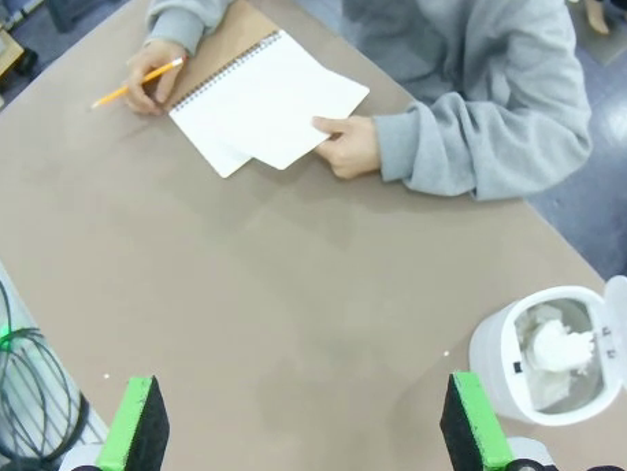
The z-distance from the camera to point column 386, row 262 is 60.3 centimeters.
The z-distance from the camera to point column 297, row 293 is 60.0 centimeters.
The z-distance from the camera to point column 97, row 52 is 73.7 centimeters.
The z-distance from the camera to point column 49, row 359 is 74.0 centimeters.
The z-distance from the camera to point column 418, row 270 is 59.7 centimeters.
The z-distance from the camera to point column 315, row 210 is 62.9 centimeters.
